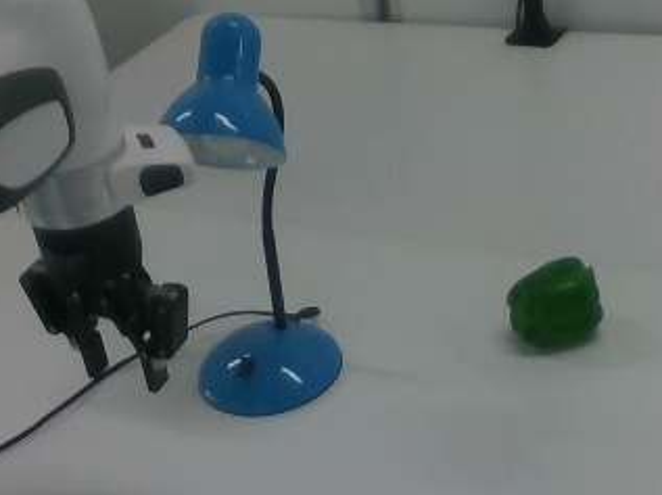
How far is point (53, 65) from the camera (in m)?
0.821
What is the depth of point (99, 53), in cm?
86.0
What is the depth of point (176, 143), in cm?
92.9
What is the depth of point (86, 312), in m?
0.993
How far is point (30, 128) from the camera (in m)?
0.793
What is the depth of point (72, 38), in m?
0.829
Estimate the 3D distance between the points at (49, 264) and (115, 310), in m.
0.063
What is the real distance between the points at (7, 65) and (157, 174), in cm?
15.1
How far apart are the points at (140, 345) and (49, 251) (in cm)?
11.0
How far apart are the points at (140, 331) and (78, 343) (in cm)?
6.7
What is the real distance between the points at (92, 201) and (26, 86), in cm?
11.8
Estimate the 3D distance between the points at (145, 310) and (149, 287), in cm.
4.1
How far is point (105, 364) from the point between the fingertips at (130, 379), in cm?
2.9
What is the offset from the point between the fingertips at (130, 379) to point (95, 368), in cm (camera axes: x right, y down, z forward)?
-2.9, -0.9, -0.1
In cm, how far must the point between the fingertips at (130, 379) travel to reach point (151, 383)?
3.4
